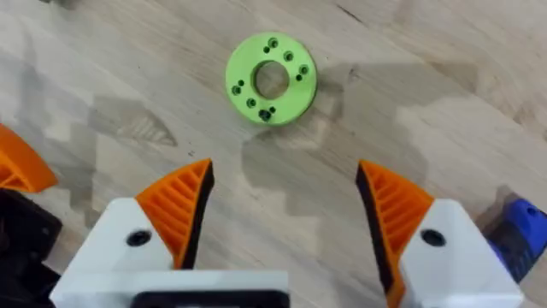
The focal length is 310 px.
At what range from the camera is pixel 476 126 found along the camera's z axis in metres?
0.30

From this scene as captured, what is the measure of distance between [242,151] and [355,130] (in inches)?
4.80

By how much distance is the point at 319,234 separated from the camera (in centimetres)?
34.8

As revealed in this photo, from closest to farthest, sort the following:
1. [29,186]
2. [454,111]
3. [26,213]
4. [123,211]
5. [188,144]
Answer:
[123,211]
[29,186]
[454,111]
[188,144]
[26,213]

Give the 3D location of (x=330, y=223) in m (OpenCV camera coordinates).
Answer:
(0.058, 0.082, 0.344)

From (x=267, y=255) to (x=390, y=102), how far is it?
0.21 m

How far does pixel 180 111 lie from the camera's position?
339 millimetres

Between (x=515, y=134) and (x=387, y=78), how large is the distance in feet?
0.44

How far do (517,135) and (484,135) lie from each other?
0.098ft

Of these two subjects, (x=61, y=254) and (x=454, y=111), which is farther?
(x=61, y=254)

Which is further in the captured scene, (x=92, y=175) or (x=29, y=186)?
(x=92, y=175)

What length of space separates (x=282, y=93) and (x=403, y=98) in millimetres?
120

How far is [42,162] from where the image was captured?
20.0 cm

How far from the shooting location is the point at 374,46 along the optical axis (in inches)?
11.85

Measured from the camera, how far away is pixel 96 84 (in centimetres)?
34.4

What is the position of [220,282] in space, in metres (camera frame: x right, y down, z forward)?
(-0.017, 0.040, 0.095)

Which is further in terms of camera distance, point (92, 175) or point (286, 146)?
point (92, 175)

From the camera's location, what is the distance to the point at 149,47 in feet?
1.08

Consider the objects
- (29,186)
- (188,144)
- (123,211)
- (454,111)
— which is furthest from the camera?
(188,144)

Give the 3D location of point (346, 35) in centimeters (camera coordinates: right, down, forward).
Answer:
(6.7, -11.0, 30.2)

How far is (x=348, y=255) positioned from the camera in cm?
34.9

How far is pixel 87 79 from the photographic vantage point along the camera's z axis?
1.130ft

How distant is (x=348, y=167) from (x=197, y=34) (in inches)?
8.18
